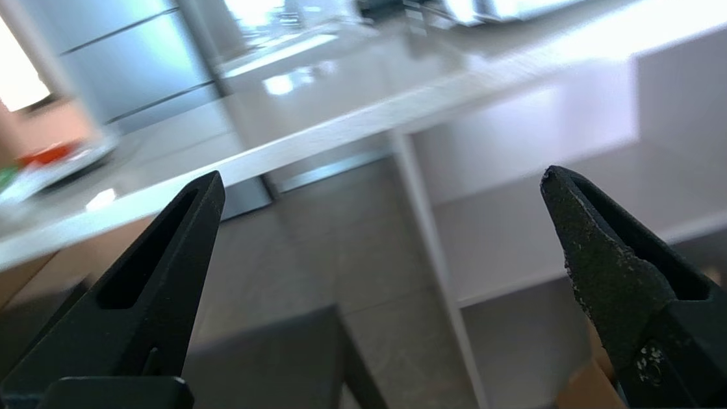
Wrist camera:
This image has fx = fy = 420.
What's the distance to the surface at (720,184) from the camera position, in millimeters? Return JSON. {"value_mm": 749}
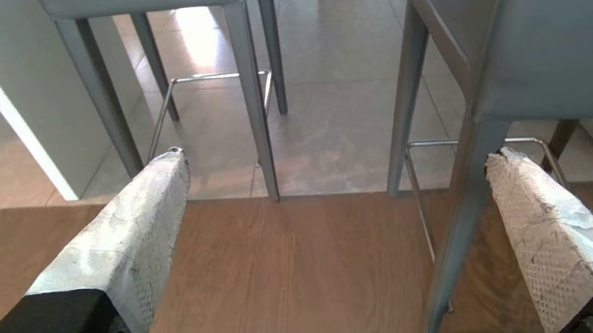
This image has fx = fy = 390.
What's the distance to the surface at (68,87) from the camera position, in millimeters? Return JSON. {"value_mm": 1086}
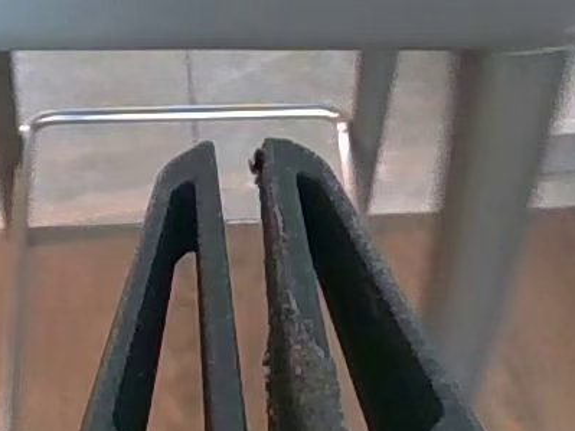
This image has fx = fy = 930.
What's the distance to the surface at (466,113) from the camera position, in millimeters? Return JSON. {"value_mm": 465}
